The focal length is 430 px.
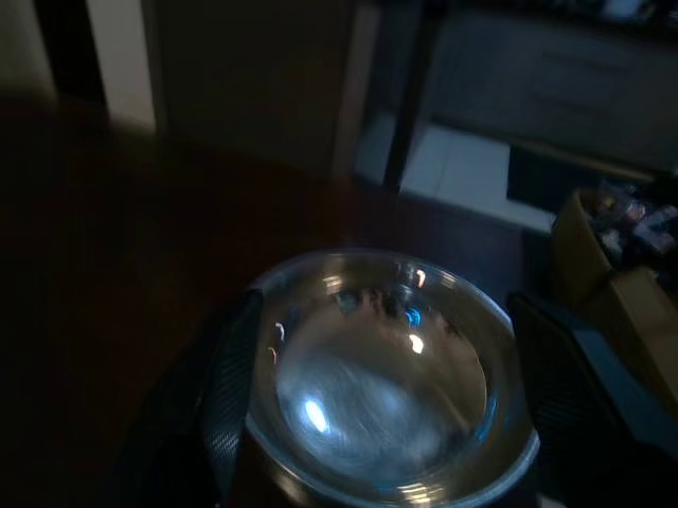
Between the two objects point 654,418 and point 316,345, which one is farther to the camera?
point 316,345

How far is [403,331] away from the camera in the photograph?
0.883 feet

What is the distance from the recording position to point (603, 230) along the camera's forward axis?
1189 mm

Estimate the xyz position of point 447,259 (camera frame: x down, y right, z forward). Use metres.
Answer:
(0.011, 0.105, 0.410)

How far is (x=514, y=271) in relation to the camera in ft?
1.31

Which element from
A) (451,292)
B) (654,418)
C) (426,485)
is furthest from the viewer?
(451,292)

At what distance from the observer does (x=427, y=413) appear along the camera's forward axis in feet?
0.76

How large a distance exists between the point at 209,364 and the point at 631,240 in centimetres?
126.5

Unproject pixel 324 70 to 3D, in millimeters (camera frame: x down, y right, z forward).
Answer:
(-370, -27, 889)

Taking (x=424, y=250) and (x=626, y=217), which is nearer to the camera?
(x=424, y=250)

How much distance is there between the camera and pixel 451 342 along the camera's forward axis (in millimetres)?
265

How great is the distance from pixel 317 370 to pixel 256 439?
0.238 ft

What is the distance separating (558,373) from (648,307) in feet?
3.40

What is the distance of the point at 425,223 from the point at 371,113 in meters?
0.58

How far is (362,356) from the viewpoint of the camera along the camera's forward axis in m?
0.26

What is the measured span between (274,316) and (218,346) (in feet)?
0.58

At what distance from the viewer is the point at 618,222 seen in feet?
3.83

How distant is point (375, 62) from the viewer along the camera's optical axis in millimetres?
901

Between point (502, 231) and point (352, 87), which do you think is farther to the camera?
point (352, 87)

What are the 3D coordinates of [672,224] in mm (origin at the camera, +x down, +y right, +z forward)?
(-56, 809, 1027)

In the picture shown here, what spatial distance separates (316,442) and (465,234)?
29.9 cm

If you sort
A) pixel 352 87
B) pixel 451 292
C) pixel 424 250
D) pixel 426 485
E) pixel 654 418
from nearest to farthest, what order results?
pixel 654 418 → pixel 426 485 → pixel 451 292 → pixel 424 250 → pixel 352 87

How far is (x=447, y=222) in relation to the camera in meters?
0.46
